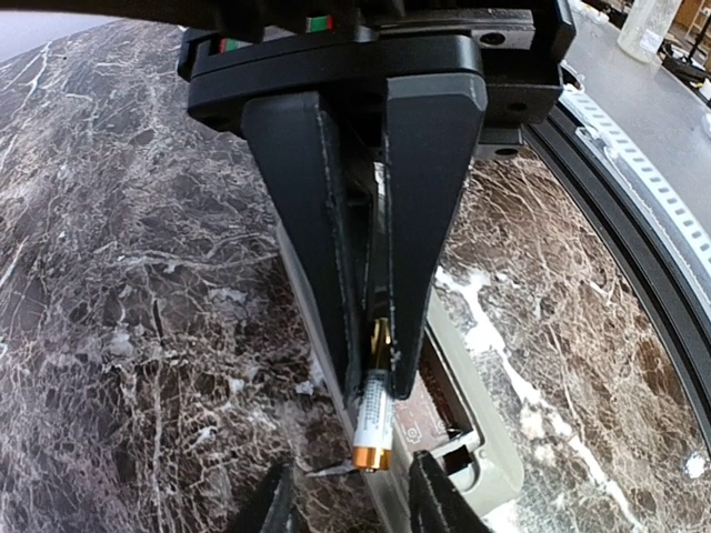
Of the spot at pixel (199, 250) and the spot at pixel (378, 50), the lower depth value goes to the spot at pixel (378, 50).
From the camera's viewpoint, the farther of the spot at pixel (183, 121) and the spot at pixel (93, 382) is the spot at pixel (183, 121).
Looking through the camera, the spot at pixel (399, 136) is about 0.072 m away.
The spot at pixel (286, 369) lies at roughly 0.133 m from the camera.
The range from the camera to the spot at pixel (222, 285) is 0.150 m.
